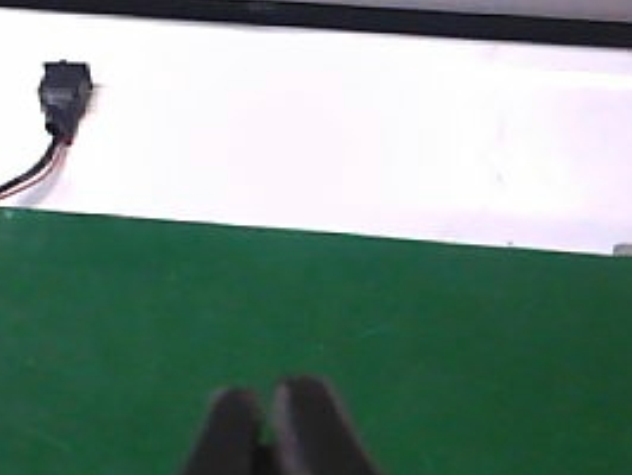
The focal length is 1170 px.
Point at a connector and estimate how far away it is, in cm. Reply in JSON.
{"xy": [67, 79], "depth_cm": 51.1}
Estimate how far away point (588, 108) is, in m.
0.501
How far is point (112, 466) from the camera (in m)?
0.325
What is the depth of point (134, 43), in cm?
54.8
